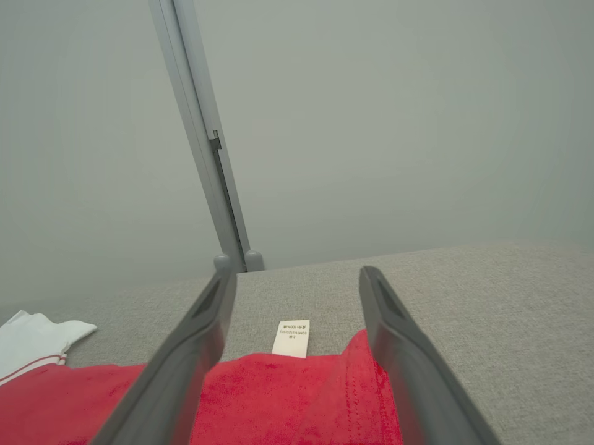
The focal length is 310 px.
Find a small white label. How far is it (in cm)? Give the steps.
Location: (291, 338)
Edge pixels: (276, 334), (308, 339)
Apparent span = √((308 − 276)² + (339 − 334)²) = 32 px
Actual span ≈ 2.5 cm
Depth = focal length × actual span ÷ apparent span = 310 × 2.5 ÷ 32 = 24.2 cm
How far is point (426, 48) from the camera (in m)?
0.493
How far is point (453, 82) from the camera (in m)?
0.513
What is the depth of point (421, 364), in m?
0.070
